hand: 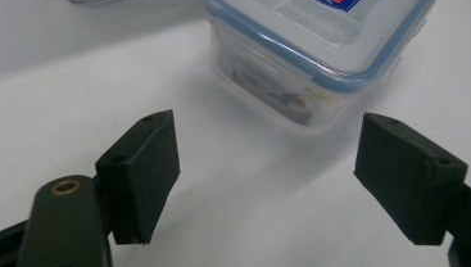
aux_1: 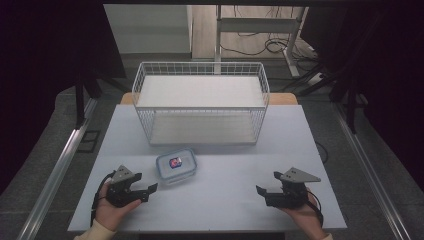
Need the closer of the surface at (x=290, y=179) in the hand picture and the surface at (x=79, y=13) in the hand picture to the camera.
surface at (x=290, y=179) in the hand picture

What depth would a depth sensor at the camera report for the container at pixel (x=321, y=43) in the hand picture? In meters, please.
0.120

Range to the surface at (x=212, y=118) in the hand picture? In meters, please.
0.154

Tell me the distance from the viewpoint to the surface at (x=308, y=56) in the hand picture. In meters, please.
0.116

